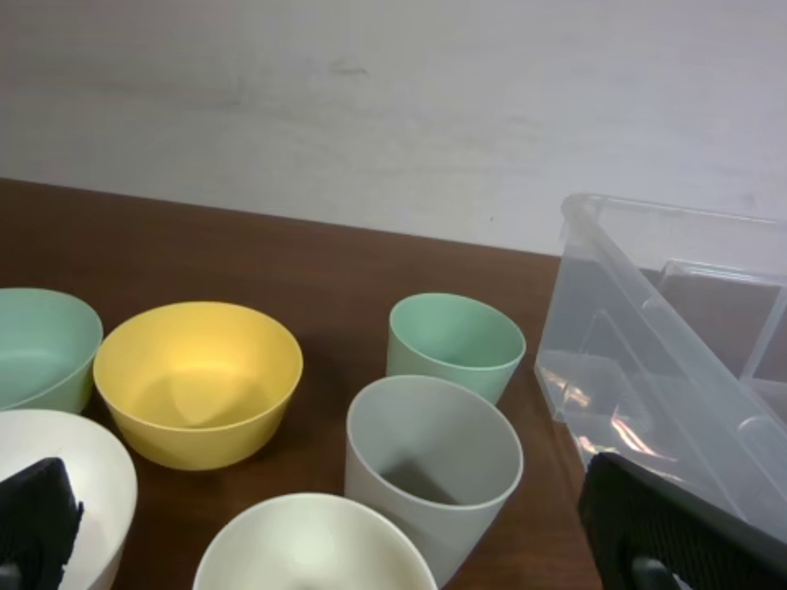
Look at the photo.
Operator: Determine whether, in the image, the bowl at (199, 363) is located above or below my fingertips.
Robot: above
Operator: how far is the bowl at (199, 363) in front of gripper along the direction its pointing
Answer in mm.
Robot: 240 mm
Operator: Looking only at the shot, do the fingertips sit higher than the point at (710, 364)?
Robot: no
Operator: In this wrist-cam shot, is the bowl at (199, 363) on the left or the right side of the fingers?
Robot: left
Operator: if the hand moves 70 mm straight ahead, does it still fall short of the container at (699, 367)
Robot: yes
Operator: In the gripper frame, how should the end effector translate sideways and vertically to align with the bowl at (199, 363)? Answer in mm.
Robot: left 94 mm, down 132 mm
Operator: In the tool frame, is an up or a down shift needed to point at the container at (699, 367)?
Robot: down
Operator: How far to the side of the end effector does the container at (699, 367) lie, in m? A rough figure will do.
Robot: right 0.15 m
